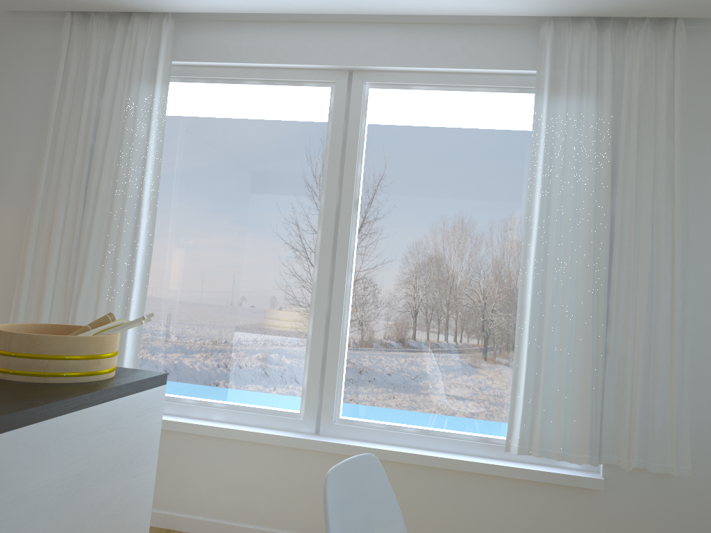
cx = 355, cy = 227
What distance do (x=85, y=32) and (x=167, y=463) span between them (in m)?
2.42

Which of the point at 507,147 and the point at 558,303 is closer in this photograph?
the point at 558,303

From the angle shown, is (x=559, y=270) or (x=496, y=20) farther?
(x=496, y=20)

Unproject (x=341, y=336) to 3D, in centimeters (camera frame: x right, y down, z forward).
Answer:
(-7, 56, 317)

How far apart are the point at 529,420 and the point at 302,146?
1.79m

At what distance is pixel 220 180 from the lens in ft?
11.1

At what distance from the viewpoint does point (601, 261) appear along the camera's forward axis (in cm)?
283

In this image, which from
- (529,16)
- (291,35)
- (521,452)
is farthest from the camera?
(291,35)

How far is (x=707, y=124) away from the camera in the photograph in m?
2.92

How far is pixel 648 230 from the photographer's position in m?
2.83

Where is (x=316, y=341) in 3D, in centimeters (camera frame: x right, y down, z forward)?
(-20, 59, 317)

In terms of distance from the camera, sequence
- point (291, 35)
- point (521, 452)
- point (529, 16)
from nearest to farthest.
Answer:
point (521, 452), point (529, 16), point (291, 35)

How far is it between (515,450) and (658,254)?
111cm

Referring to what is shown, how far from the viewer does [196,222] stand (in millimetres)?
3394

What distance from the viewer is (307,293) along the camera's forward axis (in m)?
3.24

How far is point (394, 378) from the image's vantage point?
3.12 m

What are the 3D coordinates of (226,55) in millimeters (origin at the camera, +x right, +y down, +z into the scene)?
(-711, -944, 3373)

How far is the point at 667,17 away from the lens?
9.71 feet

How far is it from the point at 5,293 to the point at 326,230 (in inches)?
72.9

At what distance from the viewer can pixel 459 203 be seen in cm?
316

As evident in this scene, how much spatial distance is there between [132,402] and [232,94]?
199 centimetres

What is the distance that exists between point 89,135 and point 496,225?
2248mm
